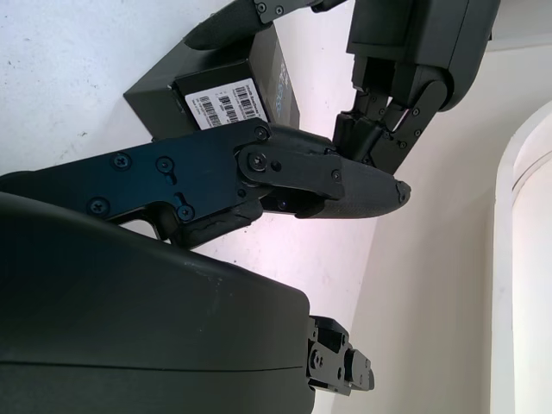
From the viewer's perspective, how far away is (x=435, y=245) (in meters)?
1.000

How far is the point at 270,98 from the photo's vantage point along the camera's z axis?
190 millimetres

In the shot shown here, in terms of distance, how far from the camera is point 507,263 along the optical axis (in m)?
0.704

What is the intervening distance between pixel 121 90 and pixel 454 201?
1.061 metres

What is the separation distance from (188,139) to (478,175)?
116.5 centimetres

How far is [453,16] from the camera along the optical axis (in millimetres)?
144

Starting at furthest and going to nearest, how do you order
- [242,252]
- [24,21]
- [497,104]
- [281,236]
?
[497,104], [281,236], [242,252], [24,21]

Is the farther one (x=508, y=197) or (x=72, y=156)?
(x=508, y=197)

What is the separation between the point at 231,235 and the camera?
29.2 cm

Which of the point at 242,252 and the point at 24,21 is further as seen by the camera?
the point at 242,252

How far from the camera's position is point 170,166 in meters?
0.079

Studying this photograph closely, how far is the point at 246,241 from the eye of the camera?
0.313 meters

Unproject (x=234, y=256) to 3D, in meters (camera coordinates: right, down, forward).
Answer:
(-0.043, 0.042, 0.298)

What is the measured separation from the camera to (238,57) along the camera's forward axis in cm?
16.4

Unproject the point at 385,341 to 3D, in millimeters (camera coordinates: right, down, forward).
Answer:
(275, 359, 912)

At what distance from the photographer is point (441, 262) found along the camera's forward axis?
38.07 inches

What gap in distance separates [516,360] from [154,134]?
0.876 metres

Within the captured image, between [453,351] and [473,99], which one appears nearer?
[453,351]

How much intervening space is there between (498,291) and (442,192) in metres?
0.457

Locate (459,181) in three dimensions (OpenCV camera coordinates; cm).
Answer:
(55.9, -8.5, 107.2)

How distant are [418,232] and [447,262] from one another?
0.411 ft

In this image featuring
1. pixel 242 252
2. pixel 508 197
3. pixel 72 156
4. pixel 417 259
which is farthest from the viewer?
pixel 417 259

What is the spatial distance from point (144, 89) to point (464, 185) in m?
1.091
